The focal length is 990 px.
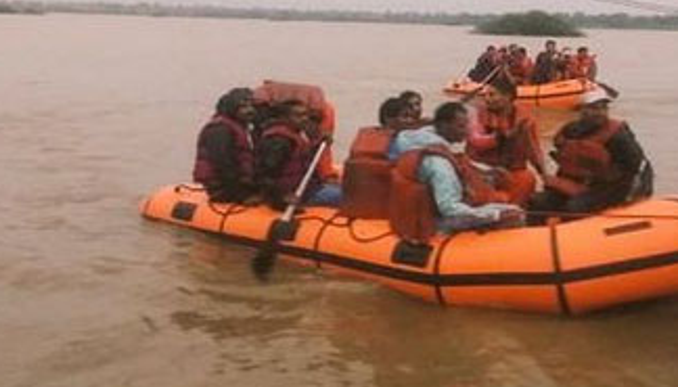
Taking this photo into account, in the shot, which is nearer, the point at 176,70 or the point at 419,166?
the point at 419,166

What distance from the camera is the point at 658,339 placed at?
566cm

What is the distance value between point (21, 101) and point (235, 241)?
15144 millimetres

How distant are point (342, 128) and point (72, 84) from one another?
452 inches

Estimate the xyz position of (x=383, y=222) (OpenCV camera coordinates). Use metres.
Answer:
(0.32, 0.21, 6.96)

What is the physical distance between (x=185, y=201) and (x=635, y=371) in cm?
472

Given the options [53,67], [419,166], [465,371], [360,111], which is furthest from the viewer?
[53,67]

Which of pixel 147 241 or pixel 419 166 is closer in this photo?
pixel 419 166

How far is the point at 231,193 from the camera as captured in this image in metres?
8.24

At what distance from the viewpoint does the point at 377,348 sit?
18.8 feet

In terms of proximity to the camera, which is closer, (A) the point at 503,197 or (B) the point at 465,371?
(B) the point at 465,371

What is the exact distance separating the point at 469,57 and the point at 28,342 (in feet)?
151

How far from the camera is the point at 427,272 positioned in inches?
248

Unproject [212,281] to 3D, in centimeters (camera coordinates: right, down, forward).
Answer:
(-91, 64, 731)

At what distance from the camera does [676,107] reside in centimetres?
2192

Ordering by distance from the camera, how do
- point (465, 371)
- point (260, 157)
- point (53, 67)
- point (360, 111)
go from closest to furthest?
point (465, 371)
point (260, 157)
point (360, 111)
point (53, 67)

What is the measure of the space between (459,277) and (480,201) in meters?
0.60

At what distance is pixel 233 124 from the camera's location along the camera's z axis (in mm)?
7992

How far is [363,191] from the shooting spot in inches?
280

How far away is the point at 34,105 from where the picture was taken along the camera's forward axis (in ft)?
68.8

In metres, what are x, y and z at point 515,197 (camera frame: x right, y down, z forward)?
(1.31, 0.03, 7.27)

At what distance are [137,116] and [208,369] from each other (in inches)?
577

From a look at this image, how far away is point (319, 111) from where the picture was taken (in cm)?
822
